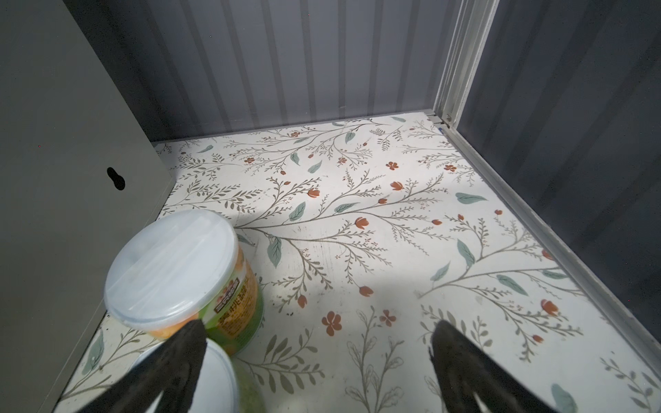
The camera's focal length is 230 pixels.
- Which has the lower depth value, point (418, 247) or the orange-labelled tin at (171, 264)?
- Pretty sure it's the orange-labelled tin at (171, 264).
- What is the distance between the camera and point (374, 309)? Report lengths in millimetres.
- Looks like 196 mm.
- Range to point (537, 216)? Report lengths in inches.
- The camera is 11.8 in from point (537, 216).
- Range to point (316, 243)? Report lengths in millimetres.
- About 246 mm from the camera.
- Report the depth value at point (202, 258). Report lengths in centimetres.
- About 14.1 cm.
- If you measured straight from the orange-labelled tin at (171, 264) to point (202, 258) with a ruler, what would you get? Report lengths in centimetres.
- 1.8 cm or so.
